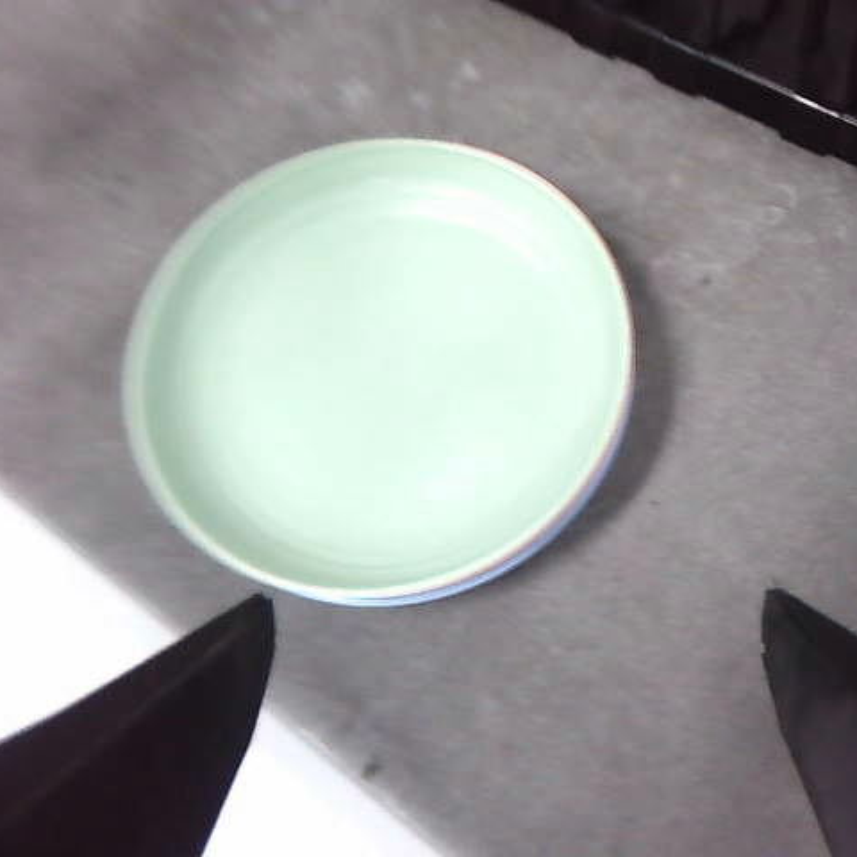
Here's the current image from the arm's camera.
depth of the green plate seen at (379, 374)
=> approximately 35.4cm
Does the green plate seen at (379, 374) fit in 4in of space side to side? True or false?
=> false
